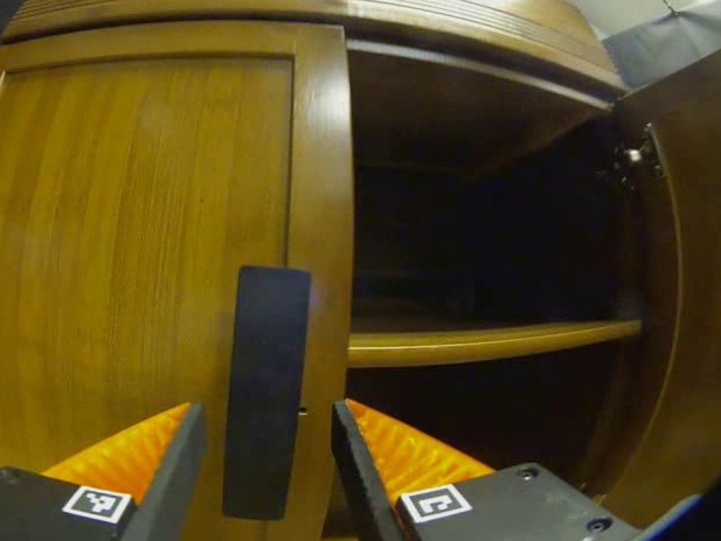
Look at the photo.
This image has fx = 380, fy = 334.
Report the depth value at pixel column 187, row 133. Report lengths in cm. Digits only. 17.8
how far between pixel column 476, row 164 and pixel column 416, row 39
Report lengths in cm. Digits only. 33.0
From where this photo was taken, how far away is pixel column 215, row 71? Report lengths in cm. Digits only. 18.2
